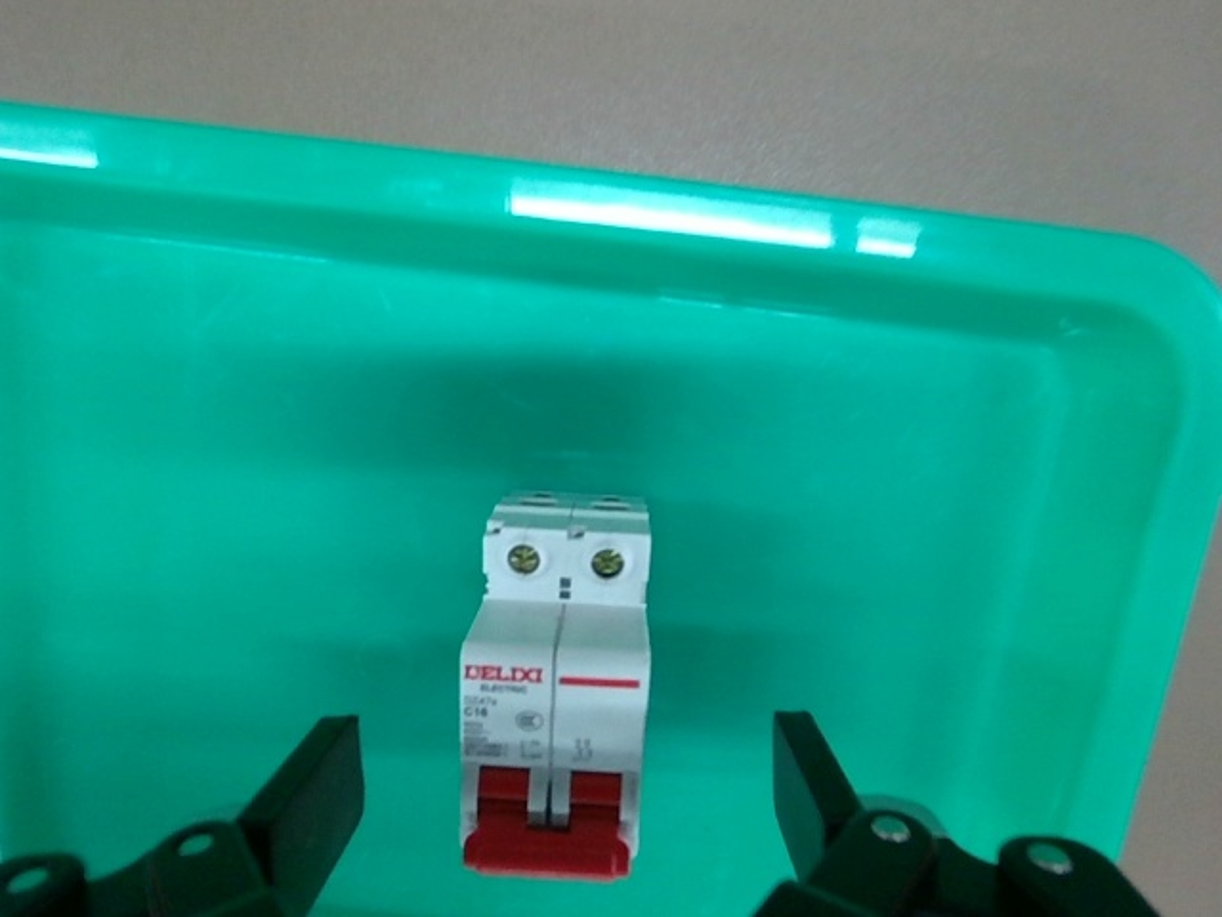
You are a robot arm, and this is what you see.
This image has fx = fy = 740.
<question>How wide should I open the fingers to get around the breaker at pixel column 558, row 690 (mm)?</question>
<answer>Approximately 37 millimetres.</answer>
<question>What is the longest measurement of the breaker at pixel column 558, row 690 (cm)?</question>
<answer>Probably 8 centimetres.</answer>
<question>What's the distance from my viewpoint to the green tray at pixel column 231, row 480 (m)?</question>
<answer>Around 0.20 metres.</answer>
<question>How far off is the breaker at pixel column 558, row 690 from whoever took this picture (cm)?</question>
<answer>About 14 centimetres.</answer>
